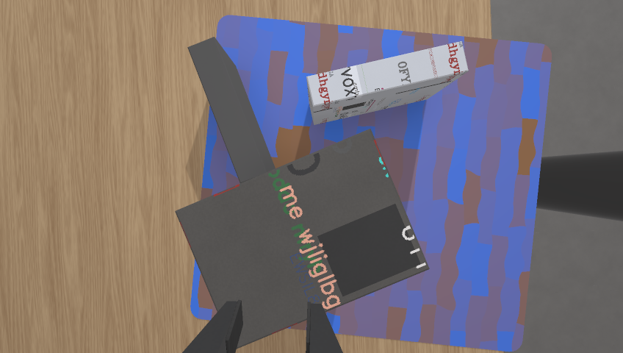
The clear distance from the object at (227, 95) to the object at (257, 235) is 8 millimeters.
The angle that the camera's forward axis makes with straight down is 1°.
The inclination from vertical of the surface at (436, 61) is 90°.
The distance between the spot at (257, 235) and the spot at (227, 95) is 169 millimeters.
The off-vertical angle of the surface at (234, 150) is 90°.
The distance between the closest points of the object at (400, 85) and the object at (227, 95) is 52 millimeters.
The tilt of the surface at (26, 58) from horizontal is 0°.
